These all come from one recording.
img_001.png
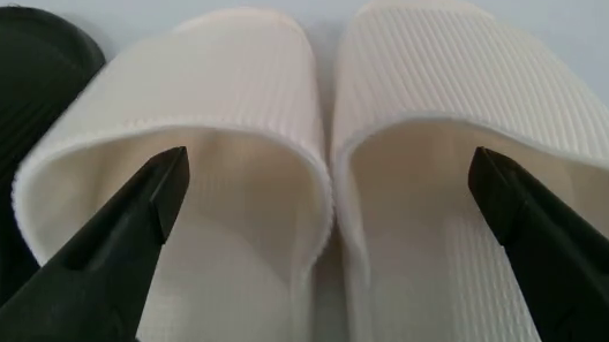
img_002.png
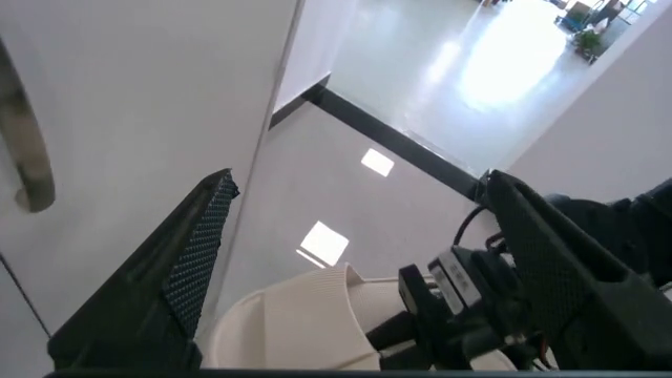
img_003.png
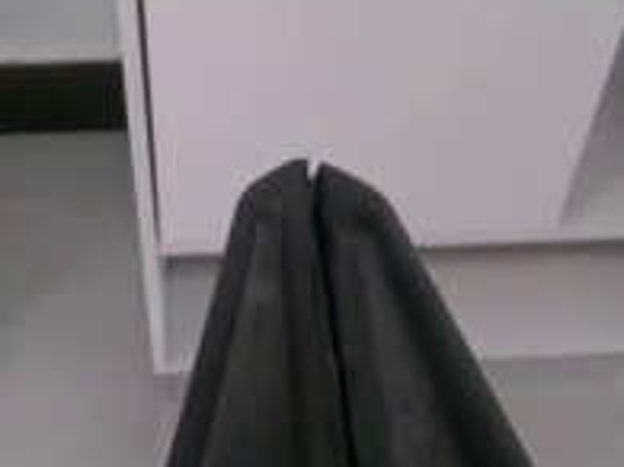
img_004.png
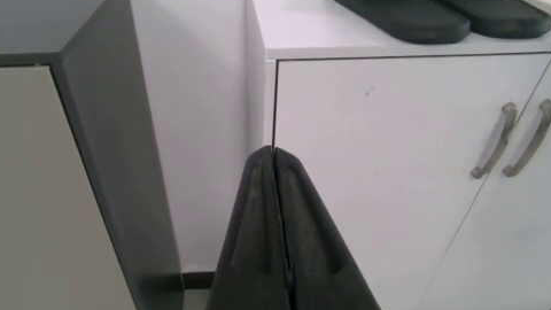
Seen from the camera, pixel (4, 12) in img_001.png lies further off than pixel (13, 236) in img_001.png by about 81 millimeters.
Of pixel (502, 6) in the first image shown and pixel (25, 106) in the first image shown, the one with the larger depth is pixel (502, 6) in the first image shown.
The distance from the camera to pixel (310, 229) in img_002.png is 1040 millimeters.
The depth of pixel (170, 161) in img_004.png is 639 millimeters.
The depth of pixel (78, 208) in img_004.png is 365 millimeters.
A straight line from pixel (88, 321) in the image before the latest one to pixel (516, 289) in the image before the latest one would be 262 millimeters long.
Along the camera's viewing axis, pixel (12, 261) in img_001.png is 122 millimeters out.
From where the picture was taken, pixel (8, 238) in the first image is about 119 millimeters away.
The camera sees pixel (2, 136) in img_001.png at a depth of 128 millimeters.
